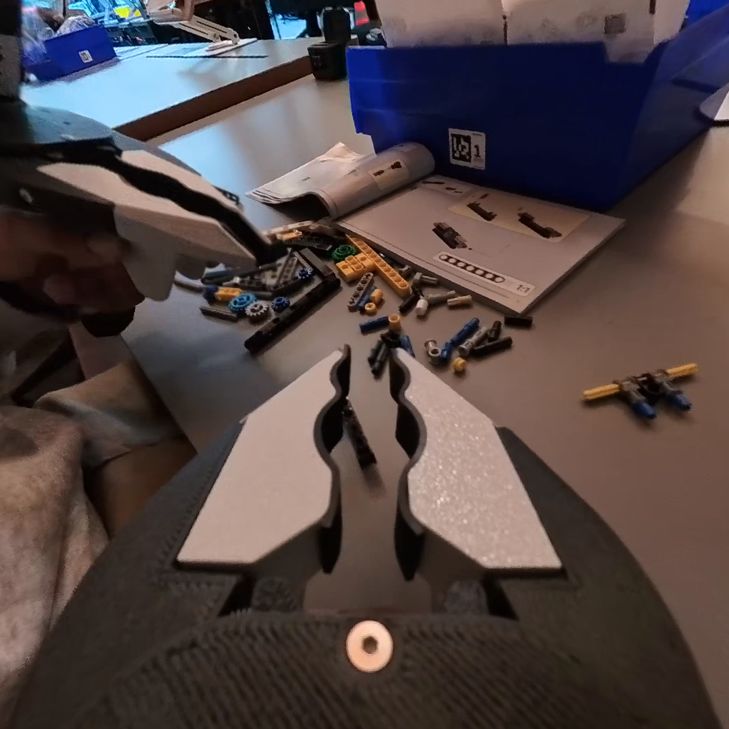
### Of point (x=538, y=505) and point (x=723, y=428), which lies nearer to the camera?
Point (x=538, y=505)

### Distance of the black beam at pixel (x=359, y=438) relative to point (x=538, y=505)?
11.4 cm

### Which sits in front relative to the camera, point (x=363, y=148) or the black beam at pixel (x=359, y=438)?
The black beam at pixel (x=359, y=438)

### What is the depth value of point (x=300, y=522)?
6.9 cm

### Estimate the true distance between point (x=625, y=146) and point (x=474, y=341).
17.4 cm

